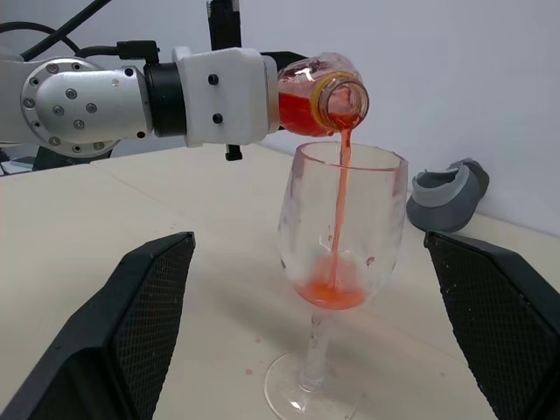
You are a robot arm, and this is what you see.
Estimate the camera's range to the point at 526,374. 64 mm.
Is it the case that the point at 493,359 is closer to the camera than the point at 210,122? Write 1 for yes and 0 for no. 1
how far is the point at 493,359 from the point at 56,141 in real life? 228 mm.
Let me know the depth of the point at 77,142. 201 mm.
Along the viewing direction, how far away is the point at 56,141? 200 mm.
